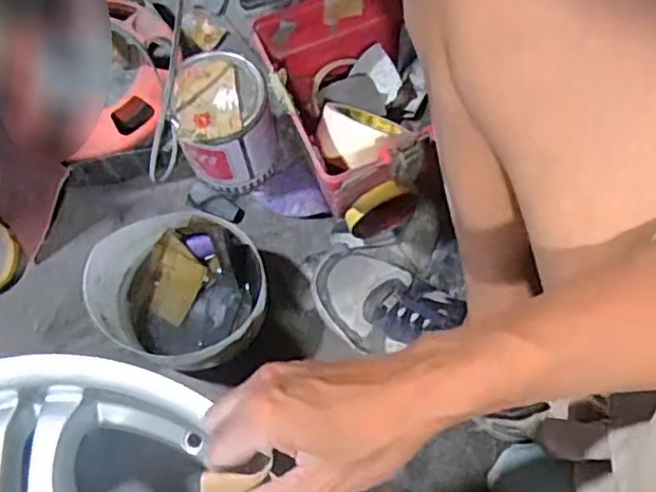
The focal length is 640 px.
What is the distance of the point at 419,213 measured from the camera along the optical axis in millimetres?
726

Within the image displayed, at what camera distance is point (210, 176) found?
27.51 inches

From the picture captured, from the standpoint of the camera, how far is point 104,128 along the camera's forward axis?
0.680m

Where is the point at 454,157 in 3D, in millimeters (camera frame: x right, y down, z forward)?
(82, -57, 411)

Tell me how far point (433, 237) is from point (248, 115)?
248mm

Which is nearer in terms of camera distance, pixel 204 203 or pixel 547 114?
pixel 547 114

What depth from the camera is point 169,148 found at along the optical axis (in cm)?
69.0

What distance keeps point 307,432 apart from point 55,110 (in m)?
0.499

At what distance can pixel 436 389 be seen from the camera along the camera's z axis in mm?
318

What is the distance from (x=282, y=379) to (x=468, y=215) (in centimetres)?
18.3

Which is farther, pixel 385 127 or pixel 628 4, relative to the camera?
pixel 385 127

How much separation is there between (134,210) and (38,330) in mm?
162

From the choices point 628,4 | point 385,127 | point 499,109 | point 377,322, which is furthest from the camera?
point 385,127

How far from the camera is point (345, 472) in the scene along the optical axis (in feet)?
1.073

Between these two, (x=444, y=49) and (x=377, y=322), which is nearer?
(x=444, y=49)

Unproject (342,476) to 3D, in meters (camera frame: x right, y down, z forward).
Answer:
(0.008, 0.119, 0.328)

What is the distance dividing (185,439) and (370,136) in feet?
1.066

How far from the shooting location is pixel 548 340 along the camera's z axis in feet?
1.005

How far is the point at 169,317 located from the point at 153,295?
1.13 inches

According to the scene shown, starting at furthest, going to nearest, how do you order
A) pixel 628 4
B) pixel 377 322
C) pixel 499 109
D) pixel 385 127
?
pixel 385 127, pixel 377 322, pixel 499 109, pixel 628 4

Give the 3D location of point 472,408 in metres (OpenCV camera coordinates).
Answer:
(0.071, 0.080, 0.314)

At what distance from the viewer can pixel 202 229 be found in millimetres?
645

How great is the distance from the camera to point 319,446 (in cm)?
32.9
